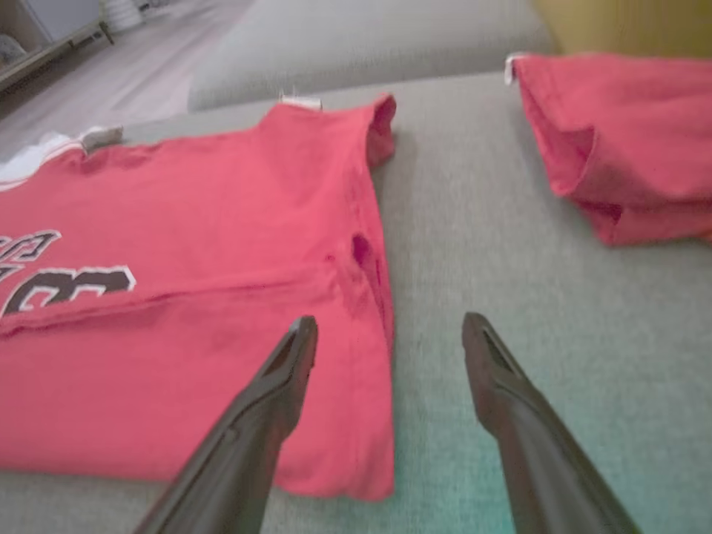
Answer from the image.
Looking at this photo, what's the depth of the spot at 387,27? Looks like 52.3 cm.
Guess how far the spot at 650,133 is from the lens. About 15.0 cm from the camera.
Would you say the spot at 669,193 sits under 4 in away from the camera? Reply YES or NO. NO
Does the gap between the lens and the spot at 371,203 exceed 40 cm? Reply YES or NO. NO
